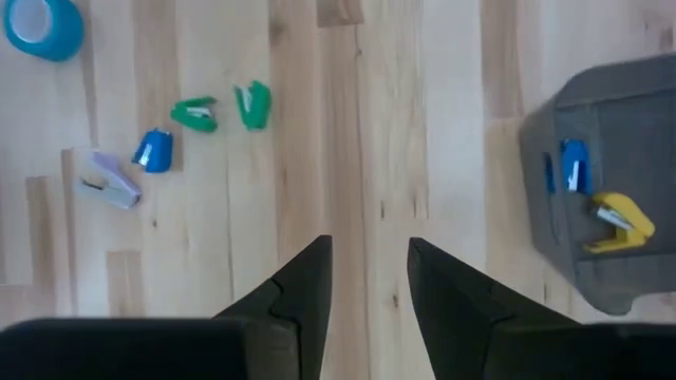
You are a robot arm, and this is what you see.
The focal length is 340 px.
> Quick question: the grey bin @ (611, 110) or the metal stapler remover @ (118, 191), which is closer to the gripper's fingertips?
grey bin
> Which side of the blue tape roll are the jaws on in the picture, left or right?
right
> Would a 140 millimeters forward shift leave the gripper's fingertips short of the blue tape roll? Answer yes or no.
Yes.
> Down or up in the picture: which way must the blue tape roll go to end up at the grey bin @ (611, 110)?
down
